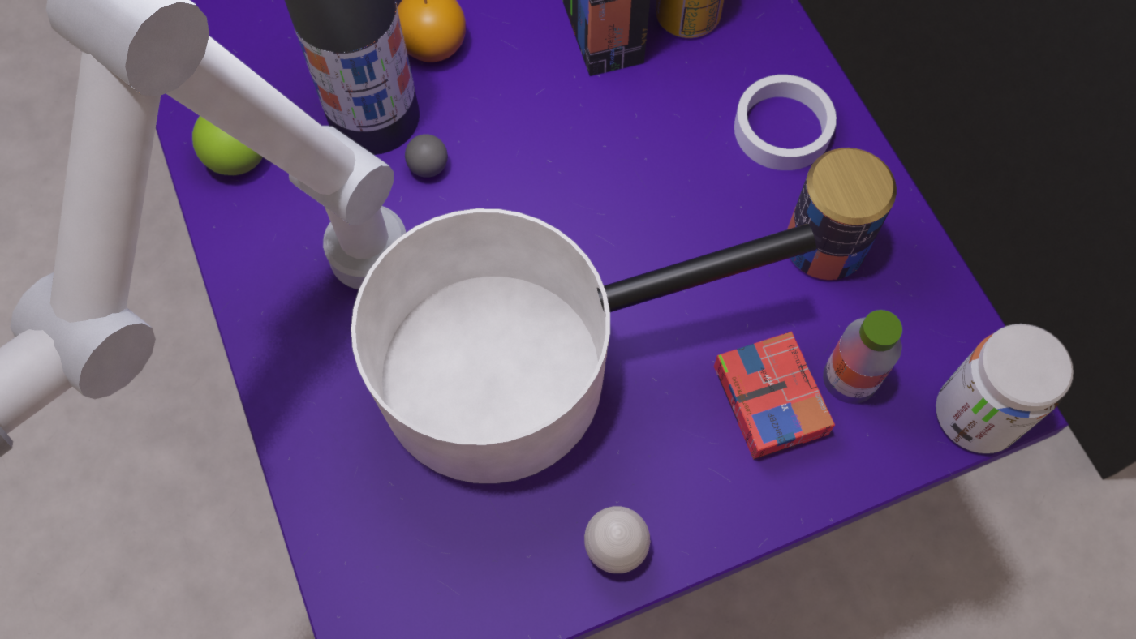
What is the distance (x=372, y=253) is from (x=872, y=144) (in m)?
0.483

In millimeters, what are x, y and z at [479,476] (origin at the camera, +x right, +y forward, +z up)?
(-72, 891, -128)

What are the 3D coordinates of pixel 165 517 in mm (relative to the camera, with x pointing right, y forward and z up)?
(-558, 1514, -275)

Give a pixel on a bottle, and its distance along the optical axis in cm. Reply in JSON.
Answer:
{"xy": [863, 357], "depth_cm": 86.5}

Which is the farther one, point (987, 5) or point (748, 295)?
point (987, 5)

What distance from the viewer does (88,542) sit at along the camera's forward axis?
1501 mm

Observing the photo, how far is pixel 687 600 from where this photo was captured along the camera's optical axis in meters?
1.465

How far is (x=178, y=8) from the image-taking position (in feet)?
1.883

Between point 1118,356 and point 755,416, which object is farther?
point 1118,356

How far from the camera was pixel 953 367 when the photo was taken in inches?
37.50

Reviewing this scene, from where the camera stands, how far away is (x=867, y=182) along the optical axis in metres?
0.902

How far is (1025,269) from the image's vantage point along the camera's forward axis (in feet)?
4.999

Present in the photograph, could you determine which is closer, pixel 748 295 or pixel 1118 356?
pixel 748 295

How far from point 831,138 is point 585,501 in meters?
0.428

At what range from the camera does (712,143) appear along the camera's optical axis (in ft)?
3.439

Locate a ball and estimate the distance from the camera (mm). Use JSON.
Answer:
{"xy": [426, 156], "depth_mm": 1001}

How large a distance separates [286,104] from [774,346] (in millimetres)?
447

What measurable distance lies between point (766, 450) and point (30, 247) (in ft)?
4.216

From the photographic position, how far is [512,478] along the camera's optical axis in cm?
90.4
